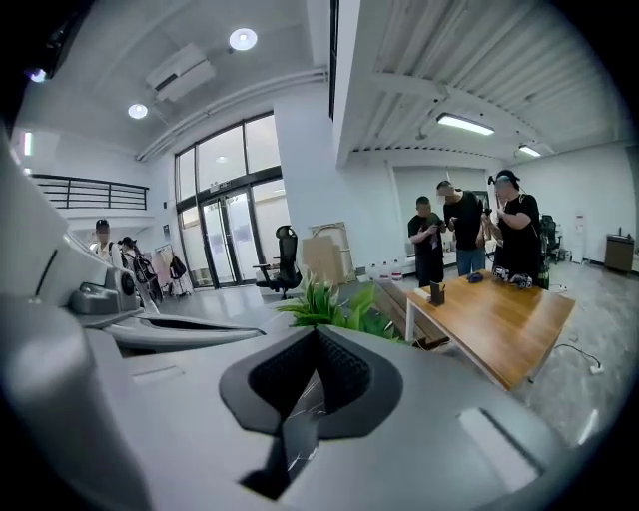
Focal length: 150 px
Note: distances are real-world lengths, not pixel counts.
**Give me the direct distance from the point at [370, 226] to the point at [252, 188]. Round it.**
2.9 m

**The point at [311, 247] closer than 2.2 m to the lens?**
nope

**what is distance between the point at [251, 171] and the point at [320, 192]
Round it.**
1.8 m

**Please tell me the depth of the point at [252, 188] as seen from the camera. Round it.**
3.4 m

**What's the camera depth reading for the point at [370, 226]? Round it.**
3.1 m

